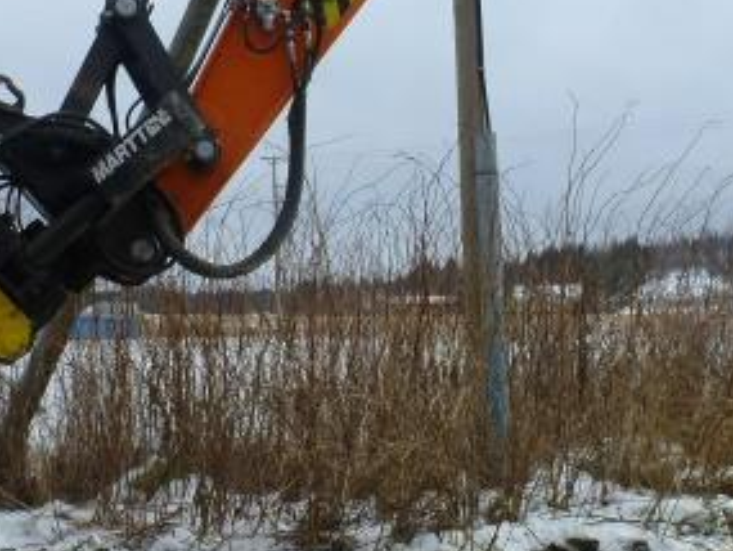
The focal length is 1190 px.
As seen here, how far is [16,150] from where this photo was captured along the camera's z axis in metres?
3.13

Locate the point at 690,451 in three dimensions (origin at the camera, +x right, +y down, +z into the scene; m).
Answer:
(1.41, 0.77, 5.16)

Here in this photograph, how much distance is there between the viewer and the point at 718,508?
15.3 feet

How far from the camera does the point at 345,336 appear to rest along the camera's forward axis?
498 cm

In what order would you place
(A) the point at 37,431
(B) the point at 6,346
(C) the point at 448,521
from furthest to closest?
(A) the point at 37,431, (C) the point at 448,521, (B) the point at 6,346

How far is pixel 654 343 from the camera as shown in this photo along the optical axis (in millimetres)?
5864

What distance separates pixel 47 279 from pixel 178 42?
265cm

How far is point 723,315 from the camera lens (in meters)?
6.49

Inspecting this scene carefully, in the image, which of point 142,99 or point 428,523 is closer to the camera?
point 142,99

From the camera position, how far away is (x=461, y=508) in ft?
14.7

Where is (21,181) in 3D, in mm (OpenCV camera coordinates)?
(-890, -244, 3135)

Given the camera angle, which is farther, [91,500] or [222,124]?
[91,500]

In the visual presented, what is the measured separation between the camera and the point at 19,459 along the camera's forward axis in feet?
17.0

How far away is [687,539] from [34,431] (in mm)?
2835

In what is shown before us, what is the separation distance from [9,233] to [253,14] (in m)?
0.92

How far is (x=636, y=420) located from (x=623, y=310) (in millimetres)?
980

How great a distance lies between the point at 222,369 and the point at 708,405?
2.19 meters

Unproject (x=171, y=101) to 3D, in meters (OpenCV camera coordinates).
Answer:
(-0.51, -0.46, 3.16)

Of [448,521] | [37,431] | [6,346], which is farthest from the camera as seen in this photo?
[37,431]

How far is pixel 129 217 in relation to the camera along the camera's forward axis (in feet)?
10.6

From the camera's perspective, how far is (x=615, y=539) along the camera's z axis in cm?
424

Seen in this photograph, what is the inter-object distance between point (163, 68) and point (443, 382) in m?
2.16
